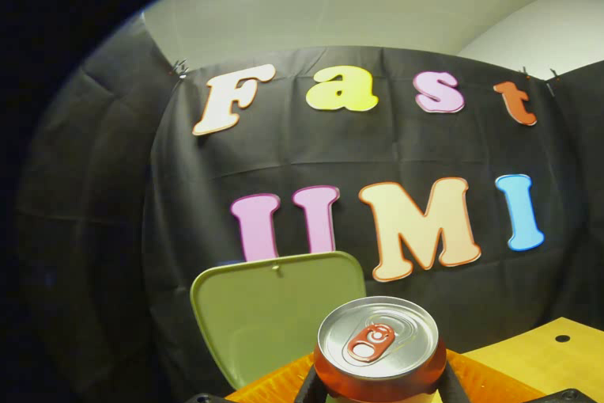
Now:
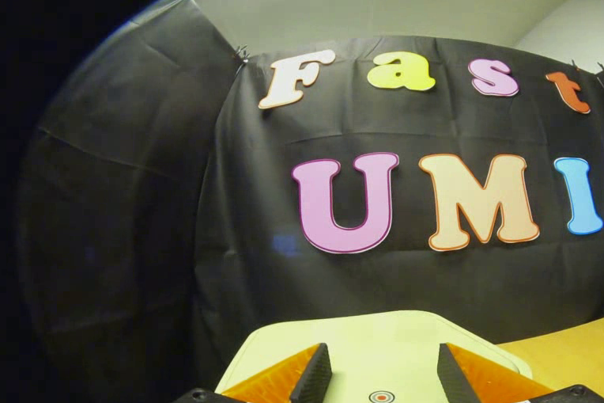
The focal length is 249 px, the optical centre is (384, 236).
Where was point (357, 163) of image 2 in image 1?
[297, 198]
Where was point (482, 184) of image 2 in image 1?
[423, 211]
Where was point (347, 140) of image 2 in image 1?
[285, 172]
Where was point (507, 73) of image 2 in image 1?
[454, 86]
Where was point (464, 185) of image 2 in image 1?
[405, 214]
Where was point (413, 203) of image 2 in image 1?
[355, 236]
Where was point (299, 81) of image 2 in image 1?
[235, 102]
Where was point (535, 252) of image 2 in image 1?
[477, 271]
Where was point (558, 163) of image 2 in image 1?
[500, 181]
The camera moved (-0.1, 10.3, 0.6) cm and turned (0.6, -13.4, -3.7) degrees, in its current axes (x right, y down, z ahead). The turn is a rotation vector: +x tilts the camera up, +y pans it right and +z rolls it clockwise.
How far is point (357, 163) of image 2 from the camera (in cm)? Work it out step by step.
Same point in image 1: (297, 198)
Lens distortion: too large to triangulate
Depth ≈ 64.8 cm
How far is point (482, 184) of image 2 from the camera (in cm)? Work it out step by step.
Same point in image 1: (423, 211)
Lens distortion: too large to triangulate
Depth ≈ 64.7 cm
